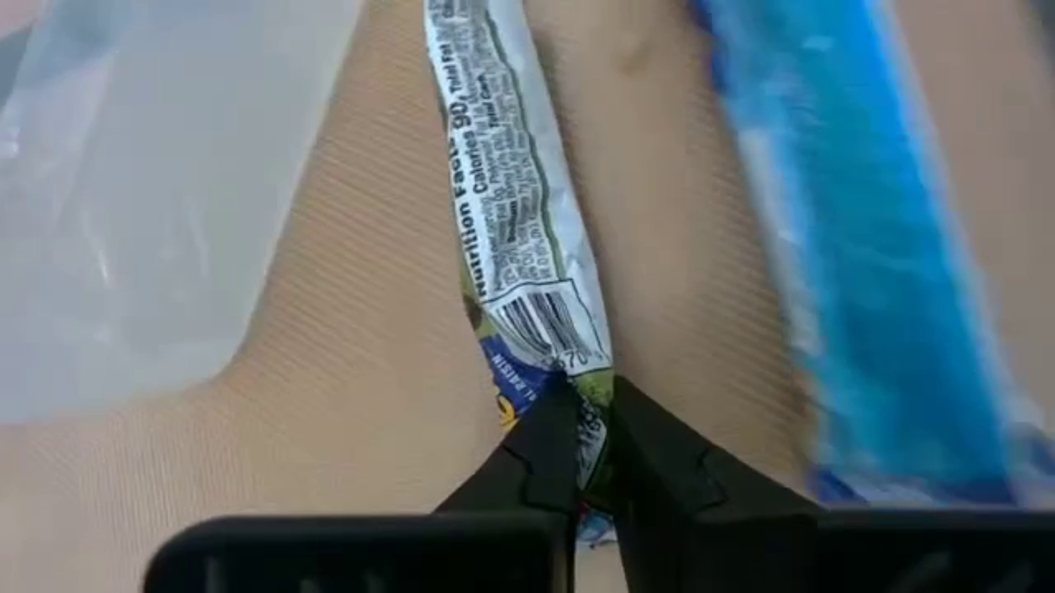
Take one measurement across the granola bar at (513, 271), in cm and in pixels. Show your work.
True size: about 2.6 cm
Opposite edges: (461, 282), (592, 255)
Size in pixels = sqrt((592 - 461)^2 + (282 - 255)^2) = 134 px
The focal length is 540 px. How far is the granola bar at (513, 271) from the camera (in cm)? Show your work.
Distance from the camera = focal length * true size / size in pixels = 540 * 2.6 / 134 = 10.5 cm
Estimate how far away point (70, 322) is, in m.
0.17
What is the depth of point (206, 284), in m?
0.16
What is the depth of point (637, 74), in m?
0.13
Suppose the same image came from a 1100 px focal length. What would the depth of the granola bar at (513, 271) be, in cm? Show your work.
Distance from the camera = focal length * true size / size in pixels = 1100 * 2.6 / 134 = 21.3 cm
